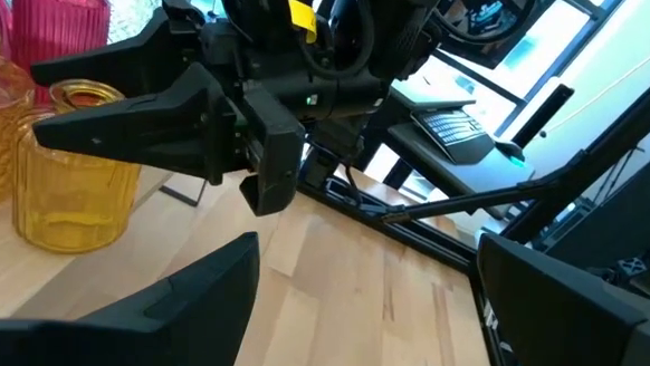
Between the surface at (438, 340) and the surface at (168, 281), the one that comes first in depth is the surface at (168, 281).
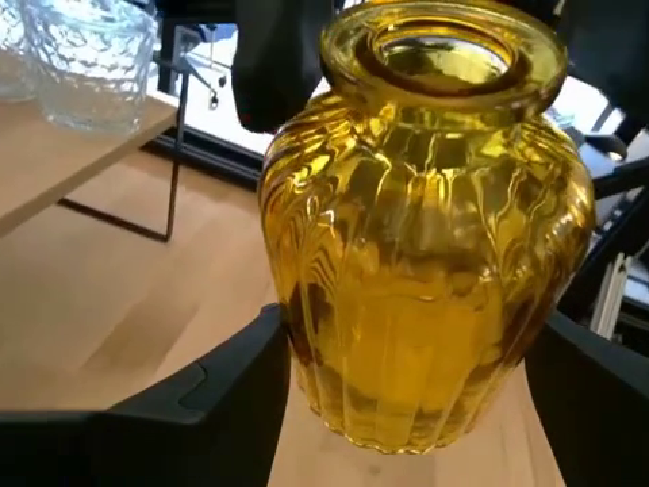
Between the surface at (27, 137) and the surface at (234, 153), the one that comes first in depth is the surface at (27, 137).
